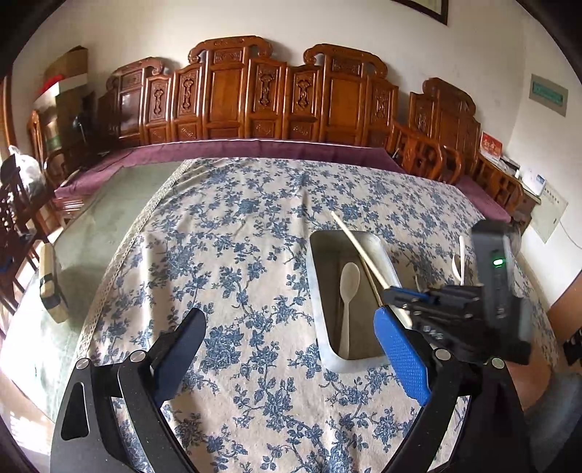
Q: How much further from the lens than the point at (330, 402) is the point at (288, 104) (inches)?
A: Around 35.4 in.
Q: What's the distance to the point at (242, 370) from the camera position (inches)?
A: Around 9.4 in.
Q: Can you tell if the point at (409, 190) is closer to the camera than the point at (246, 311)? Answer yes or no.
A: No.
Q: How far away from the viewer does the point at (388, 68) sit (inches)?
A: Around 38.8 in.
Q: Report the depth value at the point at (457, 117). Use inches.
A: Around 42.2 in.
Q: Measure the point at (388, 68) to the point at (457, 117), straight line. Use inches.
A: Around 24.7 in.
